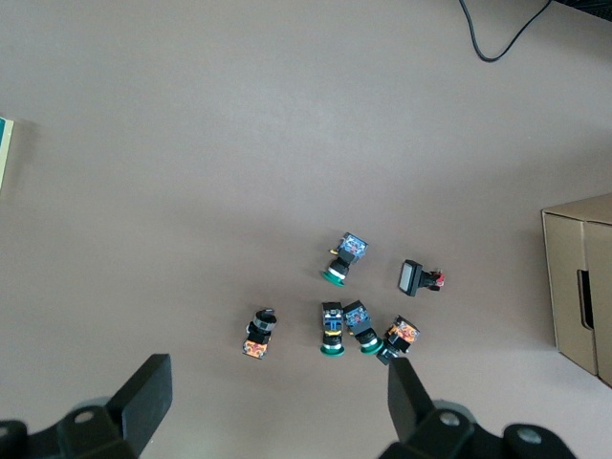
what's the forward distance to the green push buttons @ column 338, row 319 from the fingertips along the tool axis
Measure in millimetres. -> 383 mm
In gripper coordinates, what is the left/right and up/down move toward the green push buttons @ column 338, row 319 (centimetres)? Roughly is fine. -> right by 6 cm and down by 12 cm
